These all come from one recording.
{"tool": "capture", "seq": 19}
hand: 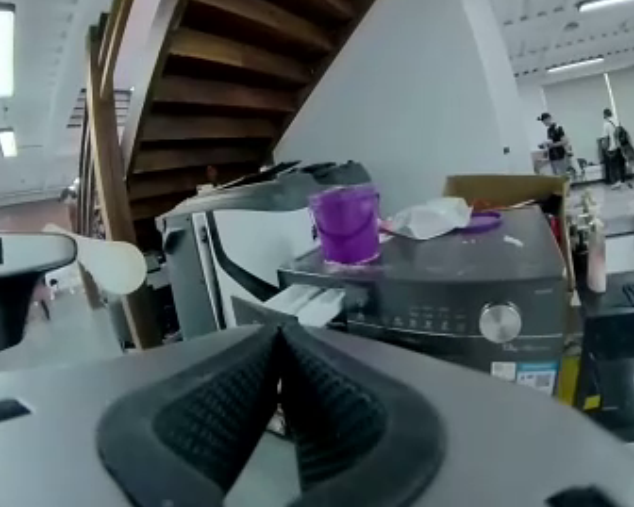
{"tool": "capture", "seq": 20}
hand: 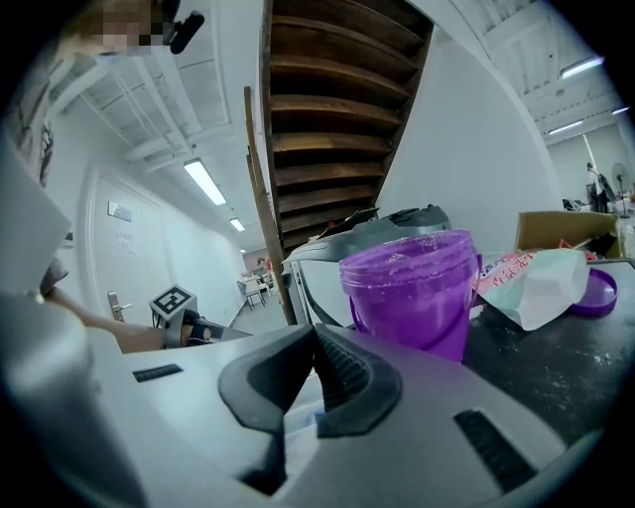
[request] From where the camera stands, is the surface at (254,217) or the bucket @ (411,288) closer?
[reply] The bucket @ (411,288).
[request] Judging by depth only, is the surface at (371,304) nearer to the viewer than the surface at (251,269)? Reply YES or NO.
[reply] YES.
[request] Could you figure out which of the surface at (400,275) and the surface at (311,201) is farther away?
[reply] The surface at (311,201).
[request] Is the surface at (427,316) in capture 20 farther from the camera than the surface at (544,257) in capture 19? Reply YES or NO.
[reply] NO.
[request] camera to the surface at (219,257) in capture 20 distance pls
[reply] 121.3 inches.
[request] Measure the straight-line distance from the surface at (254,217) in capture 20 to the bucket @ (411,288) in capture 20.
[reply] 182.9 inches.
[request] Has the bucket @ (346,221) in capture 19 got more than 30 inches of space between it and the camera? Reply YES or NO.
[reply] NO.
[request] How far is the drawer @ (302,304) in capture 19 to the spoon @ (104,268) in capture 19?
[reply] 17.4 inches.
